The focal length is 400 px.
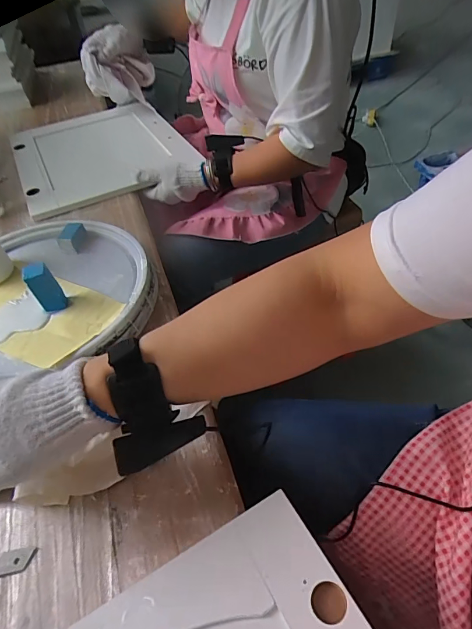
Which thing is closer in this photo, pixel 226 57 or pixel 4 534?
pixel 4 534

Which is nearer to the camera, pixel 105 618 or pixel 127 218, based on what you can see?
pixel 105 618

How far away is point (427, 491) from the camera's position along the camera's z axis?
0.409 meters

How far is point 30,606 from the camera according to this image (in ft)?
1.039

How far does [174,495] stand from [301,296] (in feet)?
0.725

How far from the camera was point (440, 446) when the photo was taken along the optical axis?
0.418 meters

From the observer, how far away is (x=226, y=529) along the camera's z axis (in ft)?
1.088

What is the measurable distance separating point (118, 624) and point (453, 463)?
0.346m

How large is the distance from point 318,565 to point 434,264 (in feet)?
0.798

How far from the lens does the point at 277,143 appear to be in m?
0.679

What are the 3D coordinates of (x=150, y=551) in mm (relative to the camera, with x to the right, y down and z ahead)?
(-72, 198, 335)

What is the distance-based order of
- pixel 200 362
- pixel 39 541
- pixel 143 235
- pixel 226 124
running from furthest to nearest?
1. pixel 226 124
2. pixel 143 235
3. pixel 39 541
4. pixel 200 362

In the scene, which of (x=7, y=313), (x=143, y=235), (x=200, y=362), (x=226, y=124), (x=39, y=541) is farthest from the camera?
(x=226, y=124)

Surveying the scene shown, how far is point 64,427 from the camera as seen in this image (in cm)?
26.9

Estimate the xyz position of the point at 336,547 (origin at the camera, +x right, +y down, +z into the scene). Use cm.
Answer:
(11.2, 25.9, 44.4)

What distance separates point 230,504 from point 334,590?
104mm

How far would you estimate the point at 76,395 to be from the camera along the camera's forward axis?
271 millimetres

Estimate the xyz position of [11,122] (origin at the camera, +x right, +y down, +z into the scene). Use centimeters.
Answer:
(-58.7, -50.4, 104.5)

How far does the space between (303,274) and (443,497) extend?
11.46 inches

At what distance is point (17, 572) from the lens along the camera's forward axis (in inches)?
13.10

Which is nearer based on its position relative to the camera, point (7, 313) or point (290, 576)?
point (290, 576)

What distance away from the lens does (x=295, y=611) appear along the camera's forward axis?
0.292m

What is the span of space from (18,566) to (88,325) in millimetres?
249
